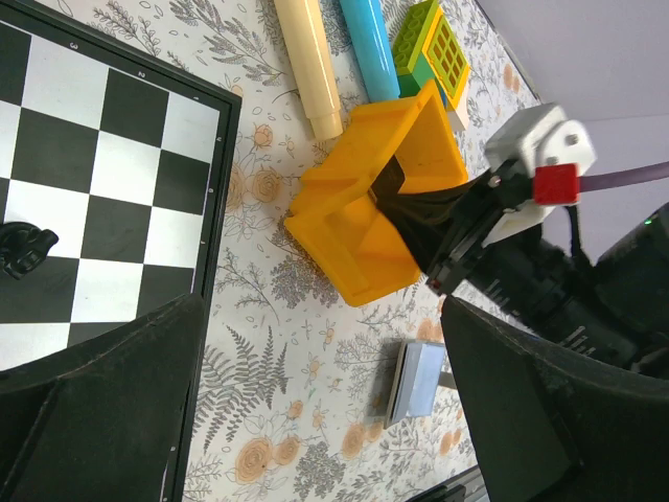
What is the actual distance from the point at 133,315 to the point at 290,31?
0.237 metres

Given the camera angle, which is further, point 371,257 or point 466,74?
point 466,74

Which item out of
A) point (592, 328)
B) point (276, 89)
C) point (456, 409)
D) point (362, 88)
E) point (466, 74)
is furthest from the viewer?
point (456, 409)

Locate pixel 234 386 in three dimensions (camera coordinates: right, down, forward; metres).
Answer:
(-0.076, 0.108, 0.336)

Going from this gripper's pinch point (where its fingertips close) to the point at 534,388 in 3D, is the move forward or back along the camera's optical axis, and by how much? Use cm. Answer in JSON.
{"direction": "back", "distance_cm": 6.5}

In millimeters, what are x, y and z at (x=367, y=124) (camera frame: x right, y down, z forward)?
(37, -117, 371)

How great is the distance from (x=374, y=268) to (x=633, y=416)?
35.4 cm

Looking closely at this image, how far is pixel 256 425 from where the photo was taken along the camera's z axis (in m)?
0.357

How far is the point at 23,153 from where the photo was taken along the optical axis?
19.9 centimetres

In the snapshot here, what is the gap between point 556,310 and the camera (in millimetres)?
259

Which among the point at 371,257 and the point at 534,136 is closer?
the point at 534,136

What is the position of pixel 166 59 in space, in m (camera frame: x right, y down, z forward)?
(-0.105, -0.128, 0.266)

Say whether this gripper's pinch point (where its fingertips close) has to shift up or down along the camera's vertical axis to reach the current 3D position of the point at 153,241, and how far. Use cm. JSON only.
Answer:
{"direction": "up", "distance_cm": 2.6}

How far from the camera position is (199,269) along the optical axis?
27.7cm

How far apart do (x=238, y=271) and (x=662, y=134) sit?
2.903 feet

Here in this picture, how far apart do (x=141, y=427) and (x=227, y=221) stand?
226 mm

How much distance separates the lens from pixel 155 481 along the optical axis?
108mm

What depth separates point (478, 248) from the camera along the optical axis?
0.258 m

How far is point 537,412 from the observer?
8.3 centimetres

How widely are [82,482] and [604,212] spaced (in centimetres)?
96.2

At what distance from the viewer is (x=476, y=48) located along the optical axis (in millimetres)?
579

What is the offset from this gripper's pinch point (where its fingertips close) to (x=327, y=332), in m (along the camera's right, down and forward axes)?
(0.003, 0.060, 0.263)

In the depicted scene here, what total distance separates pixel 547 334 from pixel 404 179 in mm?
246

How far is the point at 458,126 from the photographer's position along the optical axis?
514mm

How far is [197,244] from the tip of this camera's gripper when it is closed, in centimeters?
15.3

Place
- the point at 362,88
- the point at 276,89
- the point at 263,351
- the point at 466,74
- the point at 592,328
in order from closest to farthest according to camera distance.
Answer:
the point at 592,328 < the point at 276,89 < the point at 263,351 < the point at 362,88 < the point at 466,74

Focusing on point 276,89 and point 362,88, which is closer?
point 276,89
